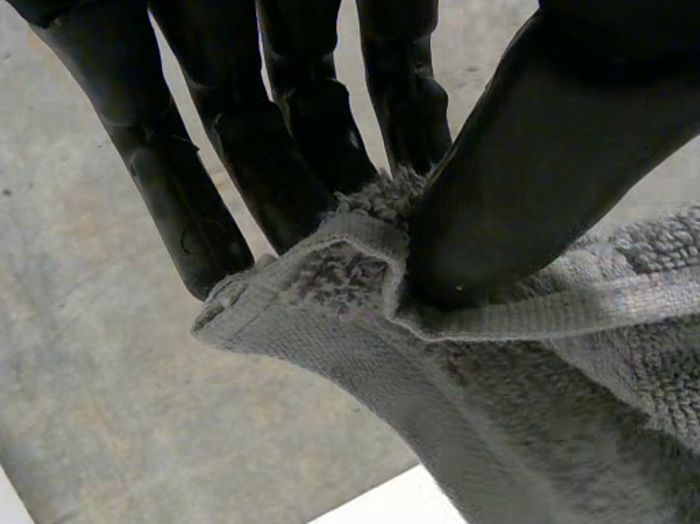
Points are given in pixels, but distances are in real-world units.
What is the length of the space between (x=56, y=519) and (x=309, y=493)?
275 millimetres

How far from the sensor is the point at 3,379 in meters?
0.560

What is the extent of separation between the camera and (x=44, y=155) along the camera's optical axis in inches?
21.89

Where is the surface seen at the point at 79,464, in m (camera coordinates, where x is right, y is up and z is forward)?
(-0.292, -0.220, 0.578)

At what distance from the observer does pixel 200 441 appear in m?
0.602

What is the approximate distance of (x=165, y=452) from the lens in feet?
1.952

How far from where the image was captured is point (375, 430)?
645 millimetres

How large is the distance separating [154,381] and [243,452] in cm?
12.9

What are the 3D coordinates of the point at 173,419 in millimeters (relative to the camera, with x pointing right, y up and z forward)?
(-196, -177, 595)

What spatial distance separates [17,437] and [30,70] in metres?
0.375

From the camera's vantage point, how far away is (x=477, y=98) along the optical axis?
647 millimetres

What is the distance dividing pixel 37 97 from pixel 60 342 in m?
0.248

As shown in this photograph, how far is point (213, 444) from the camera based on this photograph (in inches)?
23.83

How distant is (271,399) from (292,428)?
0.043 m

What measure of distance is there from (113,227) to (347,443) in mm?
359

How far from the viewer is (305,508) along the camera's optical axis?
2.069ft

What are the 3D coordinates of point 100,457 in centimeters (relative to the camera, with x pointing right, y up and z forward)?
(-27.2, -21.4, 58.2)

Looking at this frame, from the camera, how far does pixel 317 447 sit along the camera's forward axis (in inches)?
24.83
